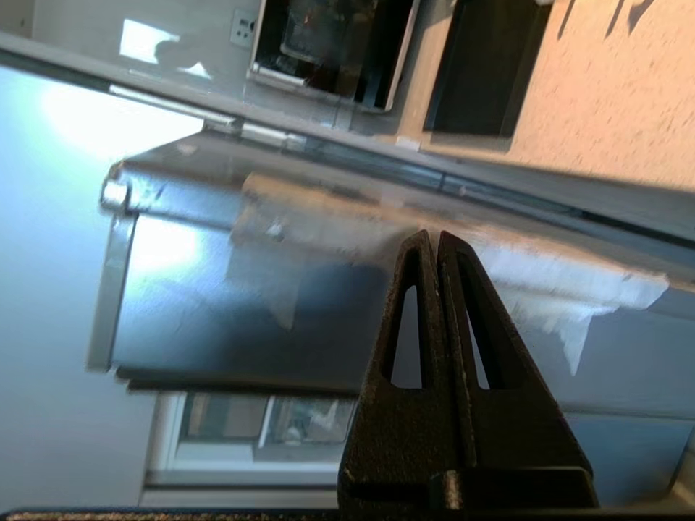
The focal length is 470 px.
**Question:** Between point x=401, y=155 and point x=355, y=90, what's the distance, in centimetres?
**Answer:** 23.9 cm.

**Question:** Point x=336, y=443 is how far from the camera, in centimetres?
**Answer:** 91.2 cm.

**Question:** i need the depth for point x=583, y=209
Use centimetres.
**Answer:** 87.5 cm.

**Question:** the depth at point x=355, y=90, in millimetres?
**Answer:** 933 mm.

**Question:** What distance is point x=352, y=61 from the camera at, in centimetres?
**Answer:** 91.7 cm.

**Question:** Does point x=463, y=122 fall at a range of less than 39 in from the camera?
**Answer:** Yes.

